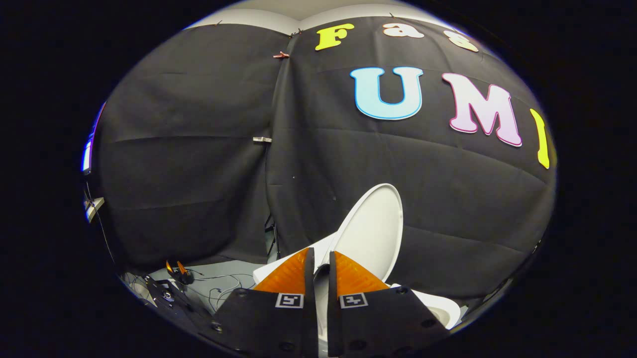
depth to the black cloth wall near (199, 174) - 0.693 metres
camera range to the spot at pixel (209, 256) - 0.950 metres
the spot at pixel (206, 127) camera distance - 0.639 metres
depth gap the spot at pixel (431, 223) vs the spot at pixel (275, 276) - 0.454 metres
3D distance between the spot at pixel (431, 223) and the black cloth wall near (199, 174) - 1.138 metres
depth diff the spot at pixel (268, 206) - the spot at pixel (224, 210) - 0.251 metres
